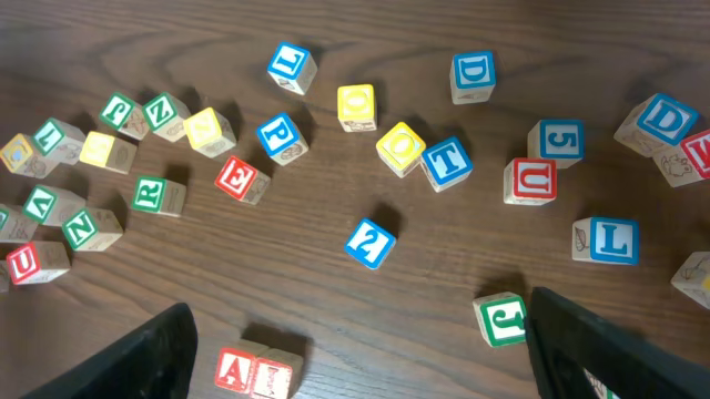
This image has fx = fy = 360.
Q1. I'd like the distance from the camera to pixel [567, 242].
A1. ~0.278 m

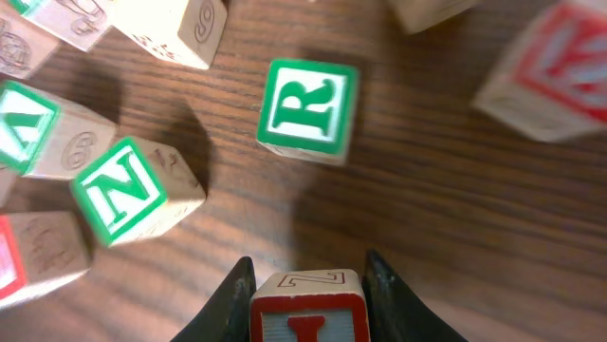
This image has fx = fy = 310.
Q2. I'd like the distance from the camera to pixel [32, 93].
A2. ~0.119 m

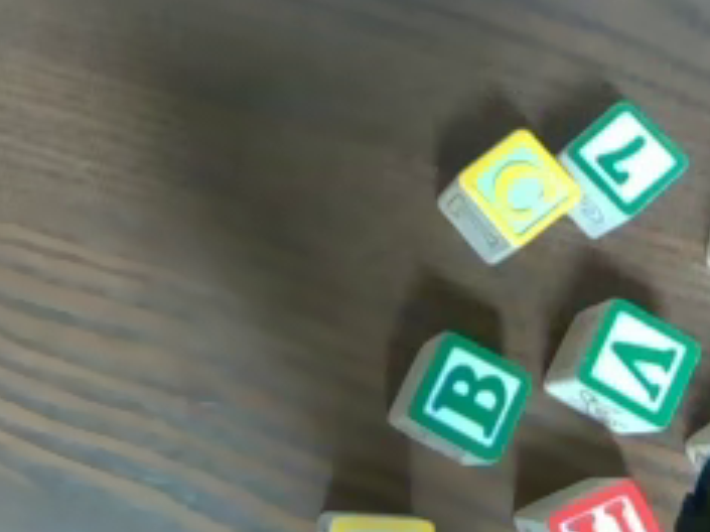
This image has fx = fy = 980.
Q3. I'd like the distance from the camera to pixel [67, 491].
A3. ~0.311 m

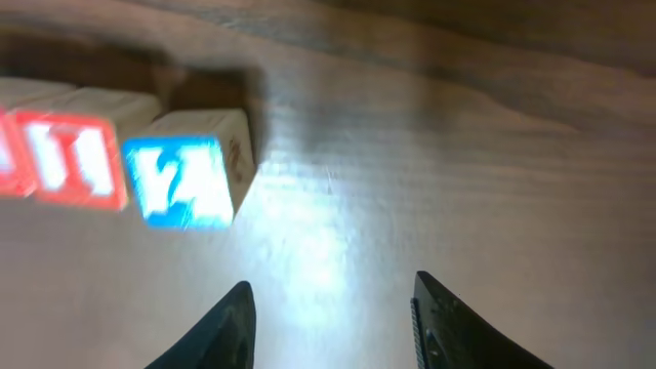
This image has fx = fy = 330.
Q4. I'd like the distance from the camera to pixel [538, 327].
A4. ~0.162 m

